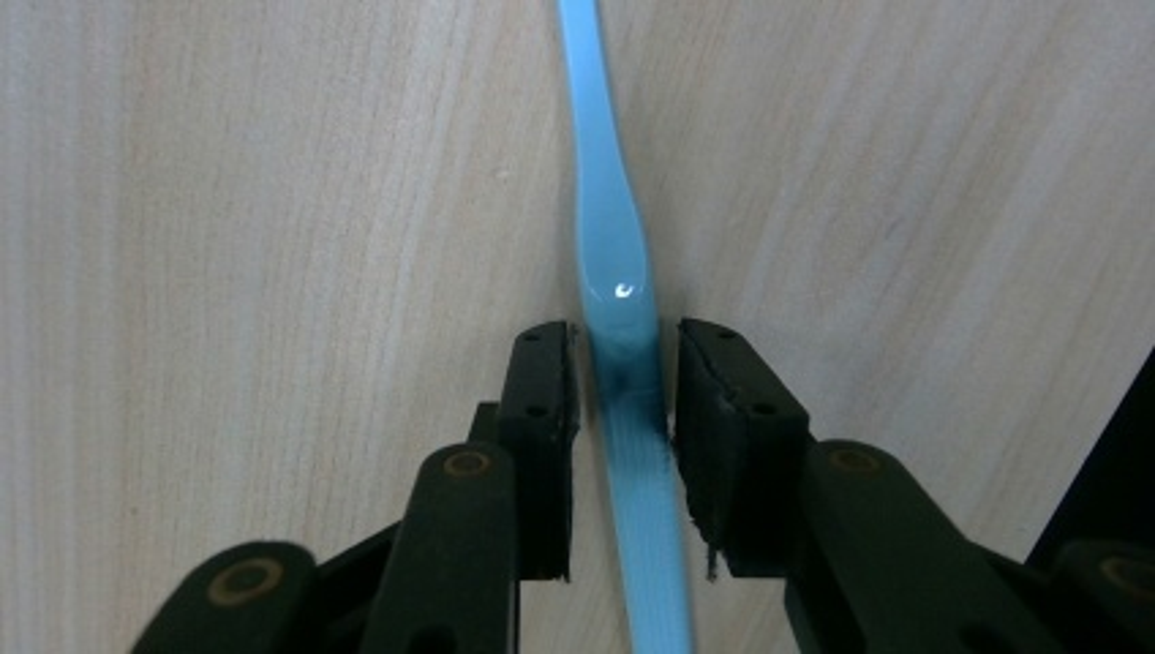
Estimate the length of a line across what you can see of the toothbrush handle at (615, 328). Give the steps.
Real span ≈ 1.2 cm
Edge pixels: (588, 332), (658, 322)
Span in the image = √((658 - 588)² + (332 - 322)²) = 71 px
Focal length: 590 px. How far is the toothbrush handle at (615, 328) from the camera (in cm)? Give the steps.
Depth = focal length × real span / span in the image = 590 × 1.2 / 71 = 10.0 cm
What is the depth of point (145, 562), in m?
0.123
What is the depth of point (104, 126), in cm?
9.7
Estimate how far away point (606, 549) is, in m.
0.124
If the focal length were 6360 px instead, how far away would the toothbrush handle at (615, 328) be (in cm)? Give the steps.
Depth = focal length × real span / span in the image = 6360 × 1.2 / 71 = 107.5 cm
